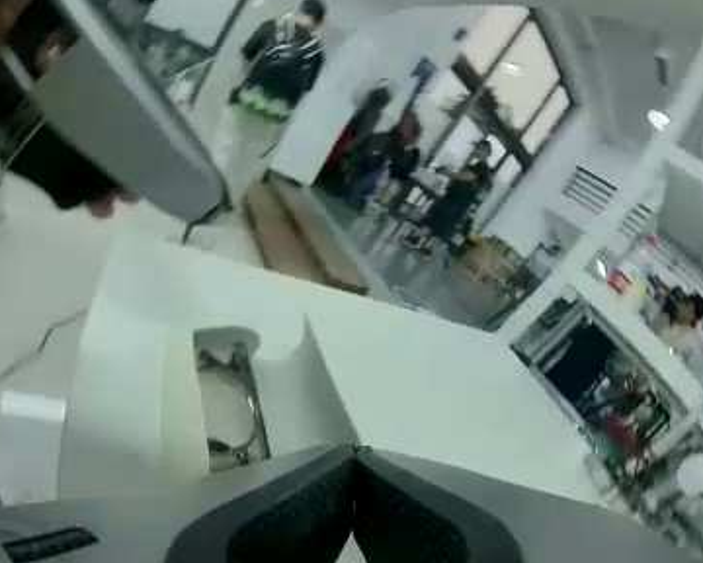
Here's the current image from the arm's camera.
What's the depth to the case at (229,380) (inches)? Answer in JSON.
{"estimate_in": 7.4}
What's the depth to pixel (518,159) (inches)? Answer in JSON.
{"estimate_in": 191.4}
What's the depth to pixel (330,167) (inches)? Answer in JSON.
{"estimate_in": 135.3}
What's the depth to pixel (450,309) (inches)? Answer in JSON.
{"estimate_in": 95.1}
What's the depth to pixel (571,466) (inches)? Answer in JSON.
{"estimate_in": 14.3}
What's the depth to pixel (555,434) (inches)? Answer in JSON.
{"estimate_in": 16.9}
